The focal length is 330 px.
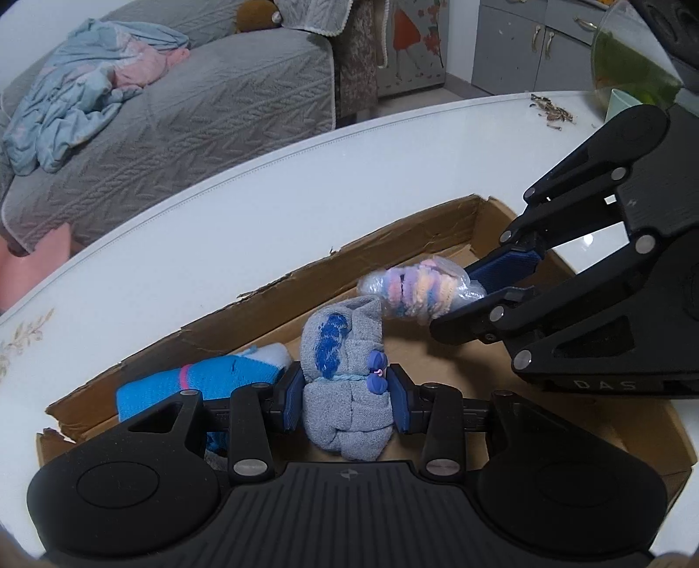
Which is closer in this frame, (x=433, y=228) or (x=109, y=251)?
(x=433, y=228)

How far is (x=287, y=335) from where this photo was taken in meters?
0.172

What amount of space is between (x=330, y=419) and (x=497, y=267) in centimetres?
9.5

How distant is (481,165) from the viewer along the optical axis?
0.251 meters

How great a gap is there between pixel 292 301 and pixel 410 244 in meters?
0.070

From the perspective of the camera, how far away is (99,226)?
0.687m

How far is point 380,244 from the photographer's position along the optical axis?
16.5 centimetres

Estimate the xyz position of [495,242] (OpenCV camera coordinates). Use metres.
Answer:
(0.083, -0.032, 0.173)

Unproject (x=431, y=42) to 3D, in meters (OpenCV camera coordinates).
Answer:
(0.334, -1.060, 1.020)

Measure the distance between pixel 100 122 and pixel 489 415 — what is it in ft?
3.274

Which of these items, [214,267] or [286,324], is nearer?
[286,324]

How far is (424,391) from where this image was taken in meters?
0.107

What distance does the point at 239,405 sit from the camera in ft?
0.290

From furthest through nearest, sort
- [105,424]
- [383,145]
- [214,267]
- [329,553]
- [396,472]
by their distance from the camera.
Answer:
1. [383,145]
2. [214,267]
3. [105,424]
4. [396,472]
5. [329,553]

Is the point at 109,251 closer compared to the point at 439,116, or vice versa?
the point at 109,251

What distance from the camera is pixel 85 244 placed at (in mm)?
677

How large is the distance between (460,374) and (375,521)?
0.415ft

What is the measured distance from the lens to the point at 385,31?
773 mm

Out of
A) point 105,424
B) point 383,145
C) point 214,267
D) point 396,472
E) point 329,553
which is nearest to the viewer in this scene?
point 329,553

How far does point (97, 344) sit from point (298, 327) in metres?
0.160

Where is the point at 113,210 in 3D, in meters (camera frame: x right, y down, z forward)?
(-0.650, -0.241, 0.699)

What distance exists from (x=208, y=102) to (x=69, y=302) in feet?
2.284

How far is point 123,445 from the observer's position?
57mm
